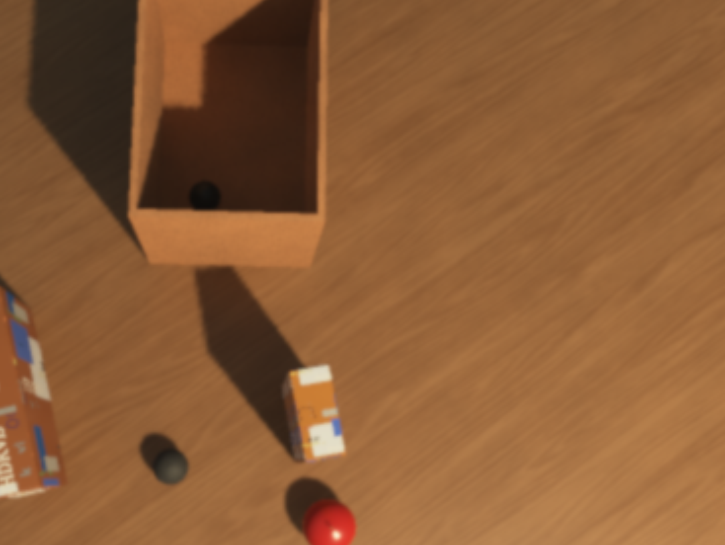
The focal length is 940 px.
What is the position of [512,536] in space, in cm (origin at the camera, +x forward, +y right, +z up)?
(113.8, 18.0, -31.7)

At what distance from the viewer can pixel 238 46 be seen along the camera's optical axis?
4.007 ft

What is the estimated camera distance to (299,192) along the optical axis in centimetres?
119.1

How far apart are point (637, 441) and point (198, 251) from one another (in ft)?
1.910

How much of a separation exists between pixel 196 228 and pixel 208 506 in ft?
1.139

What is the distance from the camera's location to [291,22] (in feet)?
3.829

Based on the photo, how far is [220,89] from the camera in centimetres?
120.6

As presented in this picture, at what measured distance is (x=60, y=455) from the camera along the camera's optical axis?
107.7cm

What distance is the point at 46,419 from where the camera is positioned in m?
1.046

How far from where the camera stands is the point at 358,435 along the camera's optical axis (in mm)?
1139

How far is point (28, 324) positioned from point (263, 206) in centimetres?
32.4

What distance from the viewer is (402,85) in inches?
48.84

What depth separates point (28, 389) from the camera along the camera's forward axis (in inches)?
38.92

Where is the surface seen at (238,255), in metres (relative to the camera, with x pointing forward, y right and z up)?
(1.111, -0.148, 0.020)

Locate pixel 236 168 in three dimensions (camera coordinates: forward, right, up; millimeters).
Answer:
(1187, -160, 132)
